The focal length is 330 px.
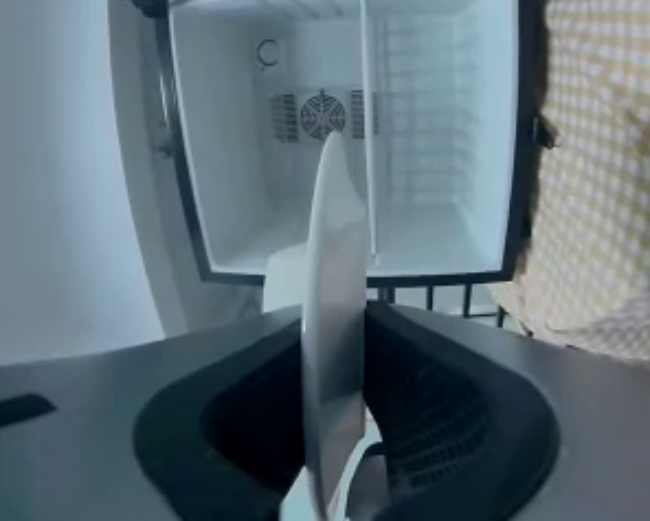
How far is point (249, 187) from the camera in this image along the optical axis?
57.5 cm

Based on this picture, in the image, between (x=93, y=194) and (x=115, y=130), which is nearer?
(x=115, y=130)

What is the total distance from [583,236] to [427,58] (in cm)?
37.0

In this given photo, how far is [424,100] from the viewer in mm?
501

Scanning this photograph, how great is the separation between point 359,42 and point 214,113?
0.26 metres

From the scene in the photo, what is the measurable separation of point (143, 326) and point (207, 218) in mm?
1743

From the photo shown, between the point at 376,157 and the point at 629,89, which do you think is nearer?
the point at 629,89

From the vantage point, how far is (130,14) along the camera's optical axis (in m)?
1.15

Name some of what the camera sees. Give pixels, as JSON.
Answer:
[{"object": "plate", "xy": [334, 286]}]

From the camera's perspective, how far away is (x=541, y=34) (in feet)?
0.91

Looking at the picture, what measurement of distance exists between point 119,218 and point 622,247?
1856mm

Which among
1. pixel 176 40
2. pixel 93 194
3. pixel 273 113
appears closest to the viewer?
pixel 176 40

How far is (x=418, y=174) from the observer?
579 millimetres

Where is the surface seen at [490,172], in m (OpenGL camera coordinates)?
(0.227, 0.109, -0.412)

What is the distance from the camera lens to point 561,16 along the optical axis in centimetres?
23.0

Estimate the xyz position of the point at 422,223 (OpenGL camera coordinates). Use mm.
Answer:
(164, 58, -551)

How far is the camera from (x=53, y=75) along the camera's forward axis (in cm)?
126.5

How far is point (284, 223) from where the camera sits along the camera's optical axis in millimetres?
591
